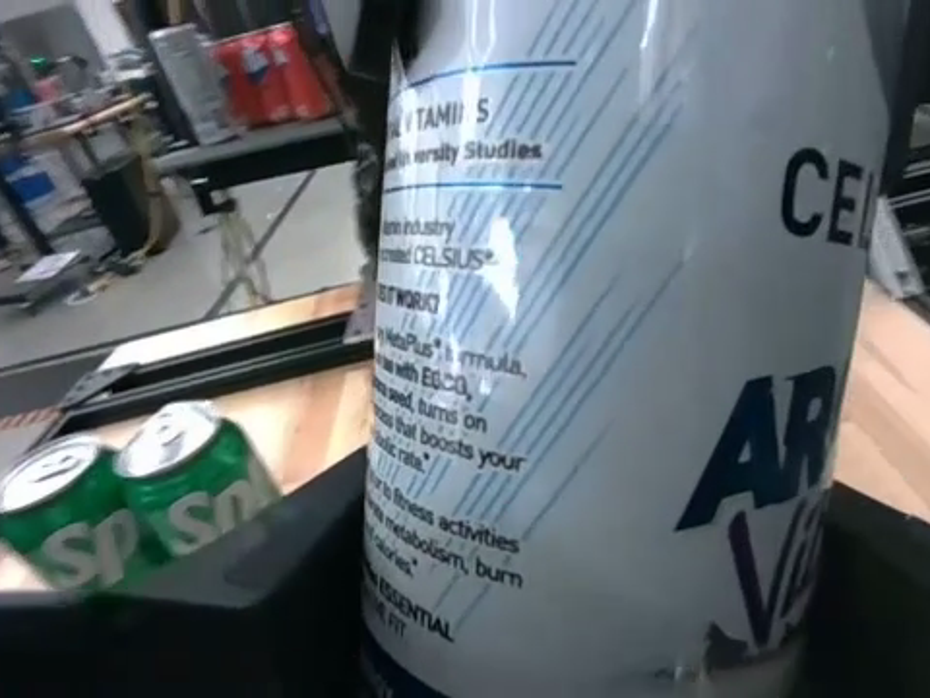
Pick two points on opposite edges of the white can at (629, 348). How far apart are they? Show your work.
True span ≈ 5.3 cm
Endpoints: (376, 337), (852, 359)
Span in pixels = √((852 - 376)² + (359 - 337)²) = 477 px
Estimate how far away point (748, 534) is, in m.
0.063
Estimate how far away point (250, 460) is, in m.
0.328
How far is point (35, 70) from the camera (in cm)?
400.0
